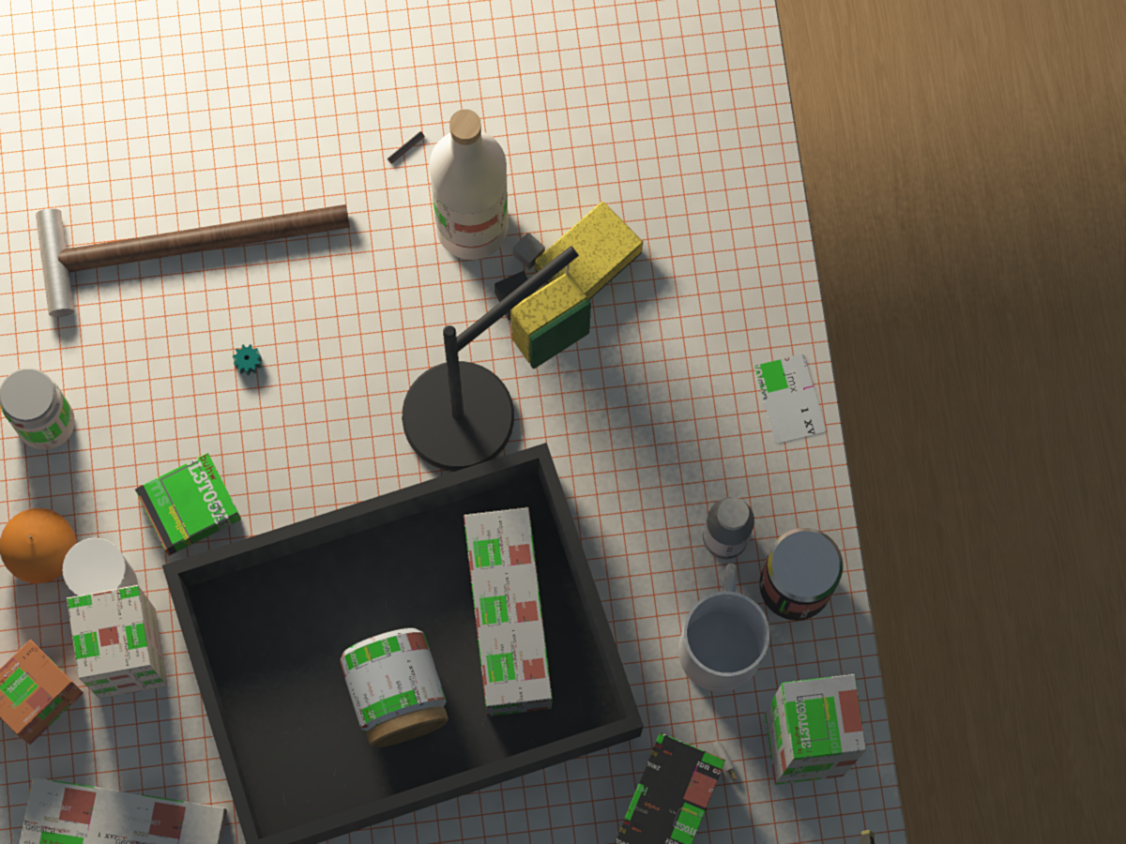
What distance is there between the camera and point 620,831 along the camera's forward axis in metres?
2.669

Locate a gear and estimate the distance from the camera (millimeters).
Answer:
(245,363), 2831 millimeters

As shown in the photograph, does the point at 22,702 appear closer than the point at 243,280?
Yes

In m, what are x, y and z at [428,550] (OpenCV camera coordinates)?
(-0.137, 0.131, 2.798)

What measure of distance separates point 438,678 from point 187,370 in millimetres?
425

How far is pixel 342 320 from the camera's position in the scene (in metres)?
2.861

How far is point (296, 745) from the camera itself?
2.748 m

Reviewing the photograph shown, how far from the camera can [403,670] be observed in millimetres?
2681

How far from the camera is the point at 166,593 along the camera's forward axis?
2.788 metres

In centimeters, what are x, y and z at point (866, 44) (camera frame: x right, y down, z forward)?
(40.4, -50.3, 367.0)

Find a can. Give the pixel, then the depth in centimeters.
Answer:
[800,574], 268.7 centimeters

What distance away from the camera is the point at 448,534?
2.803 metres

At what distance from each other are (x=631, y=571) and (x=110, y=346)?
58.8 centimetres

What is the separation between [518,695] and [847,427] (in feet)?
3.195

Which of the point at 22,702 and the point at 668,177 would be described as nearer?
the point at 22,702

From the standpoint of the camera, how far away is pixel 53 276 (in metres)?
2.842

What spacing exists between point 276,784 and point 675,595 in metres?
0.442

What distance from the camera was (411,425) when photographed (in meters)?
2.819
